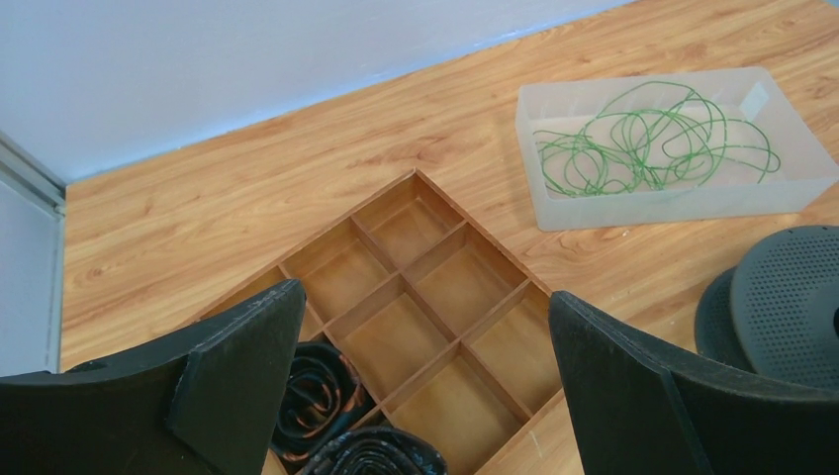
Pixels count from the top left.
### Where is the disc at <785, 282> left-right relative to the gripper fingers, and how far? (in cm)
Right by 29.2 cm.

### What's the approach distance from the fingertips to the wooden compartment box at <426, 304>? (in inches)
5.2 in.

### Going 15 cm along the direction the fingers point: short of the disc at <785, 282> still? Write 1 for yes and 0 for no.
0

